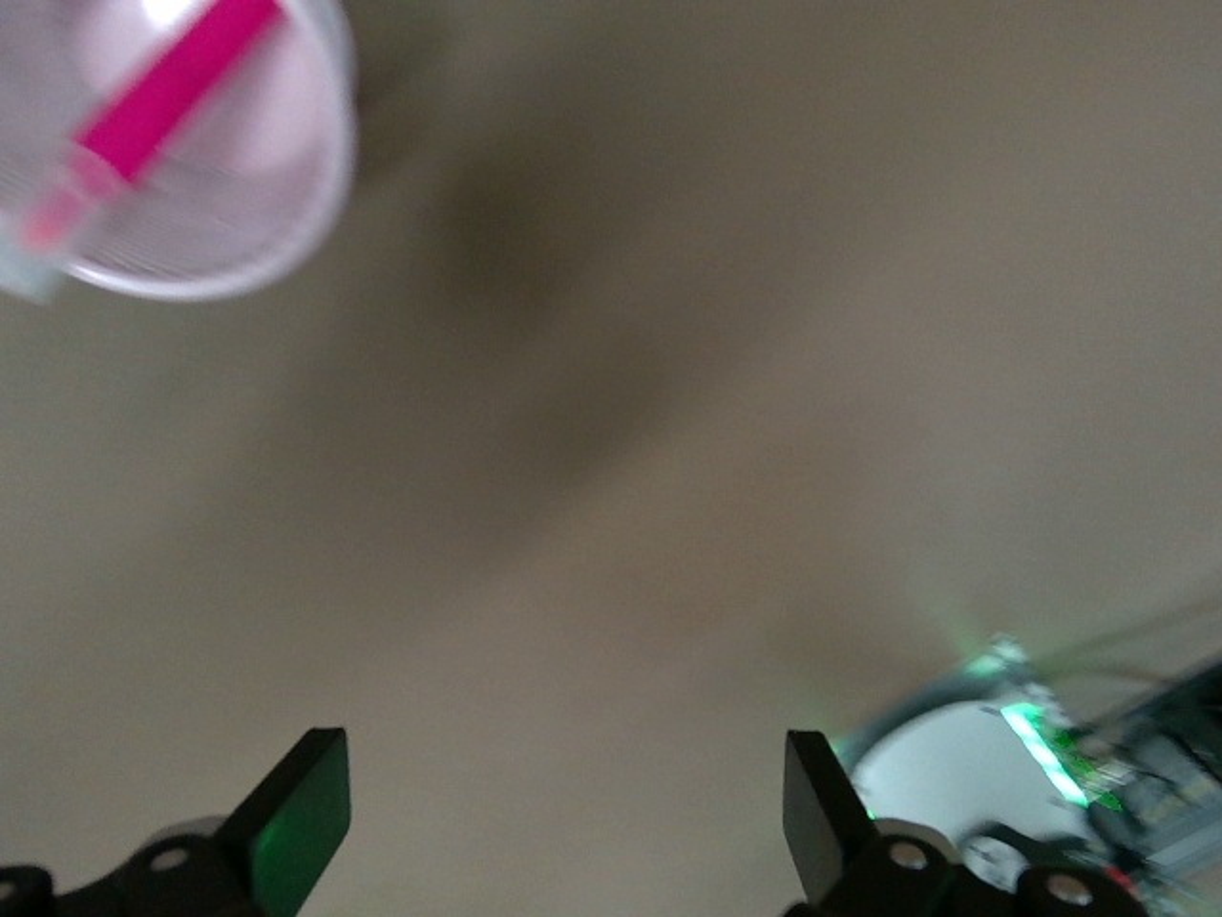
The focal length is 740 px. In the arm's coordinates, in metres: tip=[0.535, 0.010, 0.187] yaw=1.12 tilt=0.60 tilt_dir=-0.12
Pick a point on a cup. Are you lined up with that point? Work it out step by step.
Cup: pixel (327, 191)
Where the gripper would land if lowered straight down: (490, 351)
Offset right in the picture: about -0.036 m
Offset up in the picture: about 0.096 m
Picture right, in the arm's axes = (cos(yaw), sin(yaw)) = (cos(1.12), sin(1.12)) = (0.436, 0.900)
Picture up, in the arm's axes = (-sin(yaw), cos(yaw)) = (-0.900, 0.436)
Move = offset right * picture right + offset up * picture up = -0.036 * (0.436, 0.900) + 0.096 * (-0.900, 0.436) = (-0.102, 0.009) m
Goal = tip + move = (0.535, 0.010) + (-0.102, 0.009) = (0.433, 0.019) m
Length of the move = sqrt((-0.102)^2 + 0.009^2) = 0.102 m
Lined up (within 0.02 m)? 0.102 >= 0.02, so no
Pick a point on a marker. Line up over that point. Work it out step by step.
Marker: pixel (174, 98)
Where the gripper would land if lowered straight down: (490, 351)
Offset right in the picture: about -0.071 m
Offset up in the picture: about 0.113 m
Picture right, in the arm's axes = (cos(yaw), sin(yaw)) = (cos(1.12), sin(1.12)) = (0.436, 0.900)
Picture up, in the arm's axes = (-sin(yaw), cos(yaw)) = (-0.900, 0.436)
Move = offset right * picture right + offset up * picture up = -0.071 * (0.436, 0.900) + 0.113 * (-0.900, 0.436) = (-0.133, -0.015) m
Goal = tip + move = (0.535, 0.010) + (-0.133, -0.015) = (0.402, -0.005) m
Length of the move = sqrt((-0.133)^2 + (-0.015)^2) = 0.134 m
Already lined up (within 0.02 m)? 0.134 >= 0.02, so no
